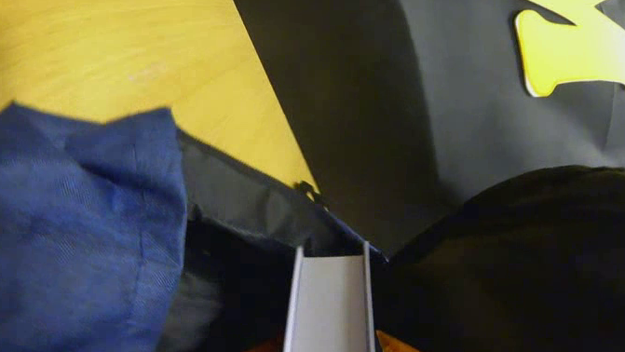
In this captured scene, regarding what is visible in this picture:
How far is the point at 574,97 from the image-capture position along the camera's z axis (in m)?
0.31

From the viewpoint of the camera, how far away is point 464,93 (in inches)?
13.14

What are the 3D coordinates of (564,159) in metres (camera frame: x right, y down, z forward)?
(0.414, -0.050, 0.360)

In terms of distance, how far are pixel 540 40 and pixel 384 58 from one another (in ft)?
0.77

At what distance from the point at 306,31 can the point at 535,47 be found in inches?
12.02

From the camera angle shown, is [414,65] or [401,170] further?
[401,170]

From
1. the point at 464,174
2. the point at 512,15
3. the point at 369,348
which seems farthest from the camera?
the point at 464,174

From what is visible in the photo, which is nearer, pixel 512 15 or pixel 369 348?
pixel 369 348

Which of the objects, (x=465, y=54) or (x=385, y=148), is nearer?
(x=465, y=54)

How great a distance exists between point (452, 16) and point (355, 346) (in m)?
0.38

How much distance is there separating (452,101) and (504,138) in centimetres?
10.7

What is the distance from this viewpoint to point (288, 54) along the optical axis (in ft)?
1.11

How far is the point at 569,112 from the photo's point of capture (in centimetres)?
31.9

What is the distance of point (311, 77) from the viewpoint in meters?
0.35

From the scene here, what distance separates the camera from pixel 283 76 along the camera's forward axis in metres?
0.36

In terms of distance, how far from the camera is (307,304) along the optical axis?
11.4cm

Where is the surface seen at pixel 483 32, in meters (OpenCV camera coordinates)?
(0.205, -0.218, 0.286)

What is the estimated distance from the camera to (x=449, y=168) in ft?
1.30

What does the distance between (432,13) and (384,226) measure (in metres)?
0.38

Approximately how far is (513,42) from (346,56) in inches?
8.89

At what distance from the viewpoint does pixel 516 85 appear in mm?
315

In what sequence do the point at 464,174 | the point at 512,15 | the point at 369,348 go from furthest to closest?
the point at 464,174, the point at 512,15, the point at 369,348

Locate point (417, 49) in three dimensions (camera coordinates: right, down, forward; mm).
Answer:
(120, -177, 311)
